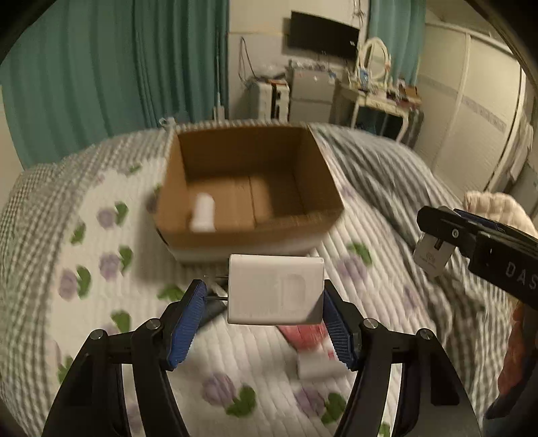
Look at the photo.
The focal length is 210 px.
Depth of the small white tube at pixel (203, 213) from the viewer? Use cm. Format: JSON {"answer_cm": 30.2}
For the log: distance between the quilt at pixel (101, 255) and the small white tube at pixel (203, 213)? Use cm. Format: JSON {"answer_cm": 18.8}
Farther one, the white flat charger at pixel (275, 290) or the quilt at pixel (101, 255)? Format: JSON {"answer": "quilt"}
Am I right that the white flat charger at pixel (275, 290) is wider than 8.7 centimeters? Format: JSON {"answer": false}
